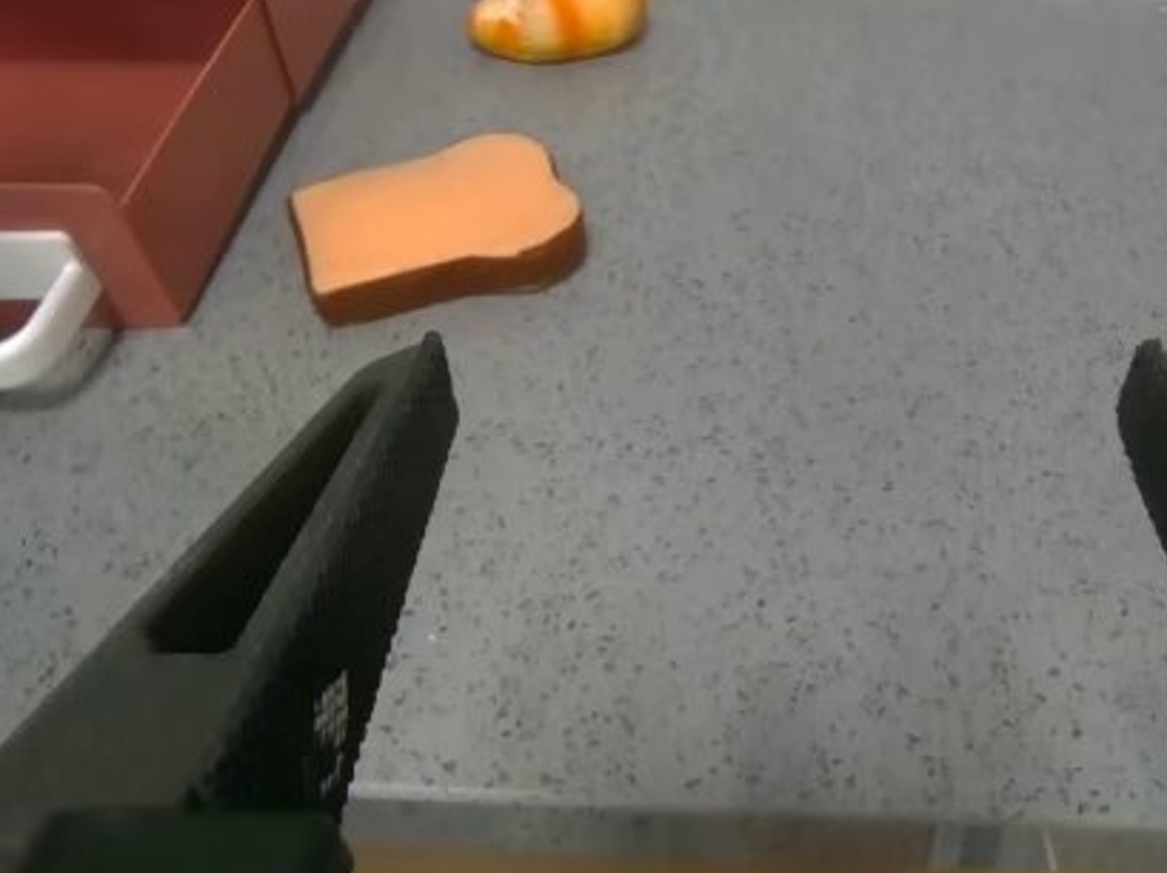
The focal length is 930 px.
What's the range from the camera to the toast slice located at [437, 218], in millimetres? 388 millimetres.
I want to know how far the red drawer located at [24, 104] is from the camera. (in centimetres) 47.7 centimetres.
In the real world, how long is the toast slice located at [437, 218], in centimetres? 11.2 centimetres.
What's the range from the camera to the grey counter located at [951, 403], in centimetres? 35.0 centimetres.
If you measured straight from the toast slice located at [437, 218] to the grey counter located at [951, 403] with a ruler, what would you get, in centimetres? 22.3 centimetres.
